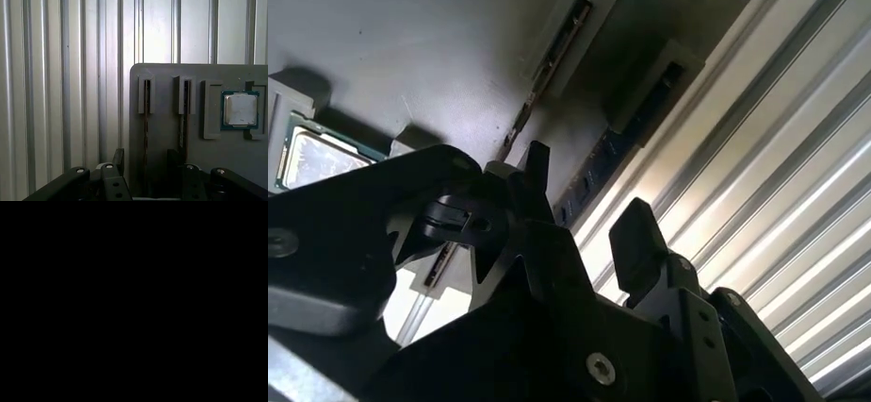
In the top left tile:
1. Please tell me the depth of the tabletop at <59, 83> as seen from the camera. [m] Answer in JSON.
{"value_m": 0.176}
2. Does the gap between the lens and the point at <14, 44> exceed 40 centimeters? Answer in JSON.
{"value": false}
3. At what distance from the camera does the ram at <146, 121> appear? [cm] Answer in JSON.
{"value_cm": 15.7}
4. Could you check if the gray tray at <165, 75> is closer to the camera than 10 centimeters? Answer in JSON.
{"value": false}
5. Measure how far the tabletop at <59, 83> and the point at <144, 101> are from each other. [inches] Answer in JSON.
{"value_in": 3.8}
